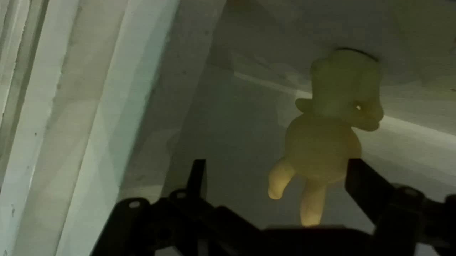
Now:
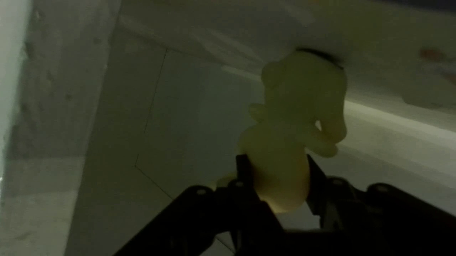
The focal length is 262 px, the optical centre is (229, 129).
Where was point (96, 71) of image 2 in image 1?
[203, 55]
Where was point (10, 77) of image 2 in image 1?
[153, 54]
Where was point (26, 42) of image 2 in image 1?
[170, 30]
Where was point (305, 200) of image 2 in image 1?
[342, 170]
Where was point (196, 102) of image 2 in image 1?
[212, 107]
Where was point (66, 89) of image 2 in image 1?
[184, 66]
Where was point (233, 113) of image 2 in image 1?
[248, 118]
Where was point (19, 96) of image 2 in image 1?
[159, 67]
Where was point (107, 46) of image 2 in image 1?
[211, 37]
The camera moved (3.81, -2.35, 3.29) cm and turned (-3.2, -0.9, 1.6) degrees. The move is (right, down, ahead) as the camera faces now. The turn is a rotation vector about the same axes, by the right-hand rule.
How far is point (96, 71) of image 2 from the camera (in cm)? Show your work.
In image 1: (203, 55)
Lens distortion: small
Corrected for the turn = (203, 55) rotated by (3.2, 0.9, -1.6) degrees = (204, 40)
Shift in x = 204 − 96 = 108 px
Pixels from centre = 204 − 229 = -25 px
Depth = (focal length × move right − pixels from centre × move ahead) / shift = (262 × 3.81 − (-25) × 3.29) / 108 = (998.22 − (-82.25)) / 108 = 1080.47 / 108 = 10.0 cm
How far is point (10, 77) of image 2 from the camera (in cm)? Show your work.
In image 1: (153, 54)
Lens distortion: small
Corrected for the turn = (153, 54) rotated by (3.2, 0.9, -1.6) degrees = (154, 40)
Shift in x = 154 − 10 = 144 px
Pixels from centre = 154 − 229 = -75 px
Depth = (focal length × move right − pixels from centre × move ahead) / shift = (262 × 3.81 − (-75) × 3.29) / 144 = (998.22 − (-246.75)) / 144 = 1244.97 / 144 = 8.6 cm
